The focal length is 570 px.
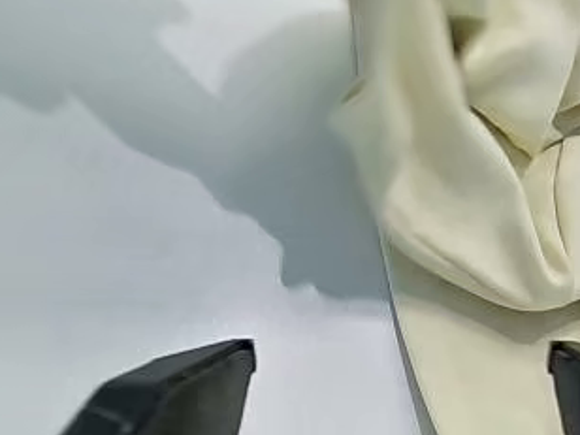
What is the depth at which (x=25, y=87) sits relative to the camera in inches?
7.98

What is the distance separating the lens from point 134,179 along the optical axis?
0.194 metres

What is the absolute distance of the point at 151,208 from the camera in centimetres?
19.0

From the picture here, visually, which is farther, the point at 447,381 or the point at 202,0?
the point at 202,0

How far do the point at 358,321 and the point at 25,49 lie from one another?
0.134 m

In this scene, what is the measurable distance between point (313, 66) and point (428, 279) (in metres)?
0.097

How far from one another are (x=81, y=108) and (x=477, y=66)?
0.126 meters

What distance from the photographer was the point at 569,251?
194 mm

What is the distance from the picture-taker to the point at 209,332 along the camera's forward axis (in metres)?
0.171

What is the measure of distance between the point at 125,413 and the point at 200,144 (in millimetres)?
146

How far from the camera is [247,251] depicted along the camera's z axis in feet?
0.619

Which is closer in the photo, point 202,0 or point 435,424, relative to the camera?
point 435,424

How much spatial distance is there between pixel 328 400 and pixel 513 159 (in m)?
0.113

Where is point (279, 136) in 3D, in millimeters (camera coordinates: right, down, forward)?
(-3, -28, 216)

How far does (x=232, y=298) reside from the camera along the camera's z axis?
0.179m

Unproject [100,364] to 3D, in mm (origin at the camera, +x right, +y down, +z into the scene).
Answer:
(-49, 40, 160)

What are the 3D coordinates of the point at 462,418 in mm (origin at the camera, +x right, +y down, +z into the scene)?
(54, 63, 169)

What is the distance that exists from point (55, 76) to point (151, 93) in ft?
0.090

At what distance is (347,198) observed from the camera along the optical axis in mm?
207

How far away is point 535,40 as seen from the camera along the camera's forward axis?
0.194 metres
